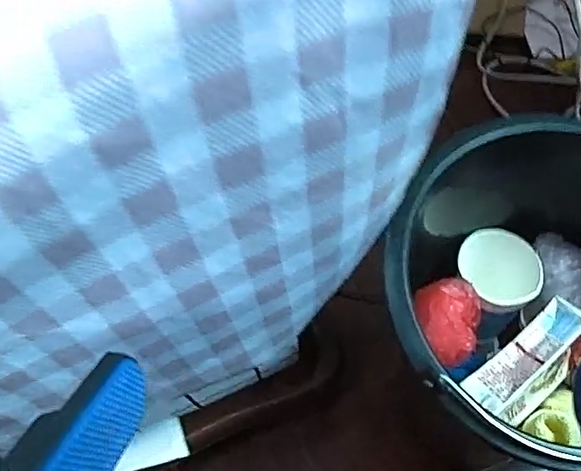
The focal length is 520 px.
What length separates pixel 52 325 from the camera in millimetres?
171

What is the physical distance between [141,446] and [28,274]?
0.26 metres

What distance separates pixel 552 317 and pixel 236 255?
0.26m

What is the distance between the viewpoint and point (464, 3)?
144 mm

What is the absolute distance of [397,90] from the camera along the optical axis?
0.16m

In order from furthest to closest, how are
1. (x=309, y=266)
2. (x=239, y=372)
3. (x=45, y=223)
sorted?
(x=239, y=372) > (x=309, y=266) > (x=45, y=223)

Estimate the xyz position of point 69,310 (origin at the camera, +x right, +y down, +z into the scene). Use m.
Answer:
(-0.078, 0.027, 0.169)

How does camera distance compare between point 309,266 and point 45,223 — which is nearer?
point 45,223

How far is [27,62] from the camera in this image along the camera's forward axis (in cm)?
10.1

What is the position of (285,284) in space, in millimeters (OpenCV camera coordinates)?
(-2, 22, 233)

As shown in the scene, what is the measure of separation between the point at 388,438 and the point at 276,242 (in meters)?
0.32

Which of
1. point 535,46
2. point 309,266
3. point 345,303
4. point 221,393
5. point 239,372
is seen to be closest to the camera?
point 309,266

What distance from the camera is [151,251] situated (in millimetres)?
168

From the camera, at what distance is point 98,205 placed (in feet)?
0.46

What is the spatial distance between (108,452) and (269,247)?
0.367 ft

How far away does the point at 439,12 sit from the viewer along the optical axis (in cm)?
14.1

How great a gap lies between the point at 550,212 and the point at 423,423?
0.23m

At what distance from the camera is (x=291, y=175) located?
17.2 centimetres

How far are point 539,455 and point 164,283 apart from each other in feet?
0.60

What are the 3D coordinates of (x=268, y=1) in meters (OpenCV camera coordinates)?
(-0.006, -0.056, 0.115)

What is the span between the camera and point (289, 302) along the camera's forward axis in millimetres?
251

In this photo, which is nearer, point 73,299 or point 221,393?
point 73,299

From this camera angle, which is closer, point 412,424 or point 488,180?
point 488,180
